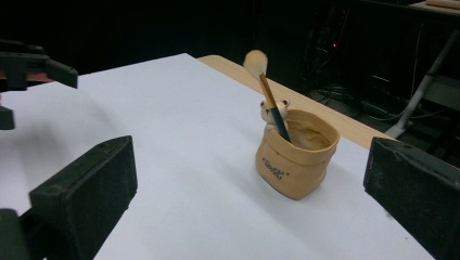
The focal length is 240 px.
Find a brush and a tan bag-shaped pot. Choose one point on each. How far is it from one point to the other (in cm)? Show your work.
Brush: at (256, 61), depth: about 21.1 cm
Tan bag-shaped pot: at (291, 163), depth: about 24.0 cm
Offset in the image plane: about 10.3 cm
Depth offset = 24.0 - 21.1 = 2.9 cm
Straight-line distance = sqrt(offset in the image plane^2 + depth offset^2) = sqrt(10.3^2 + 2.9^2) = 10.7 cm
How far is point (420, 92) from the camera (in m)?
1.288
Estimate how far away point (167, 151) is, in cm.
32.7
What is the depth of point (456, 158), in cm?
124.9
